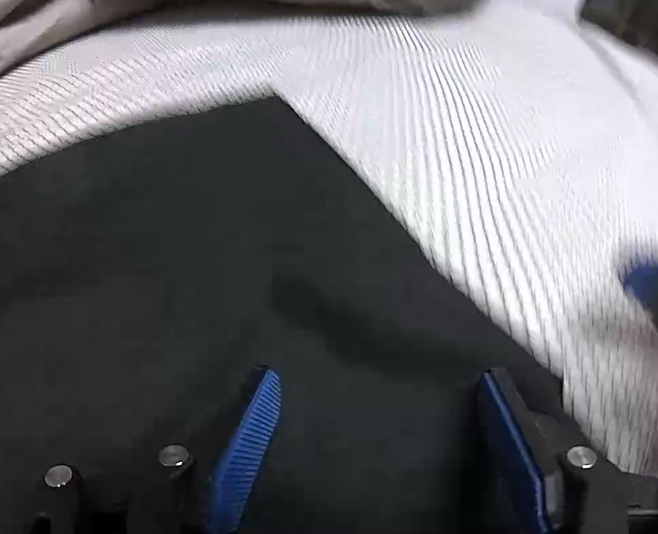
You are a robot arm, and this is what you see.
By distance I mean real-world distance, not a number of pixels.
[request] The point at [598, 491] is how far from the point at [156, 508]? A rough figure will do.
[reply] Around 9 centimeters.
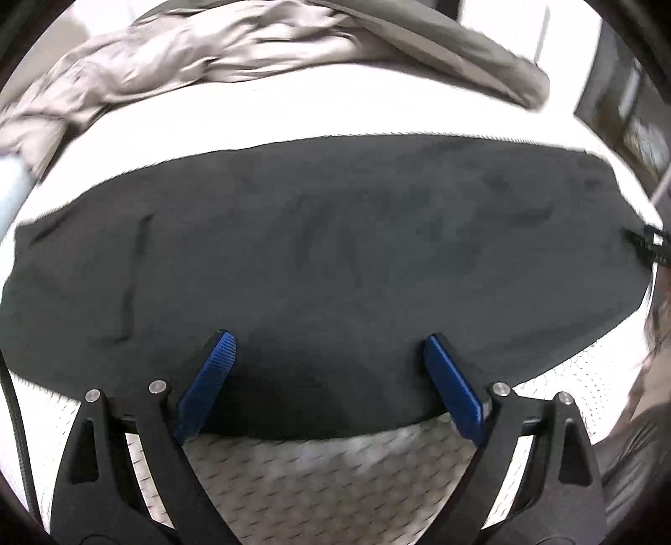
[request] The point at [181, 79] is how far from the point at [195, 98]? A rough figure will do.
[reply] Around 8 centimeters.
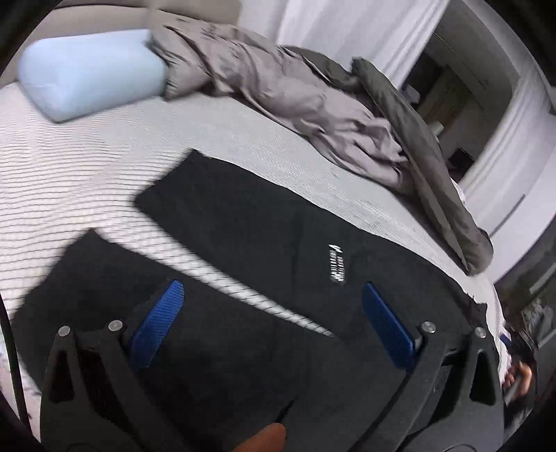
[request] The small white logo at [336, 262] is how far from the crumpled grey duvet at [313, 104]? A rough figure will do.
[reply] Around 55 centimeters.
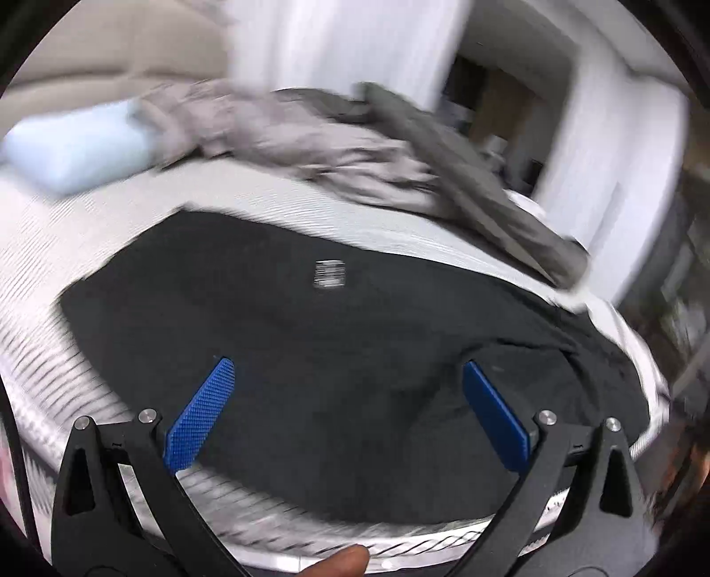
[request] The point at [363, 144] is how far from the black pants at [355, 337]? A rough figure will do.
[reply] Around 70 centimeters.
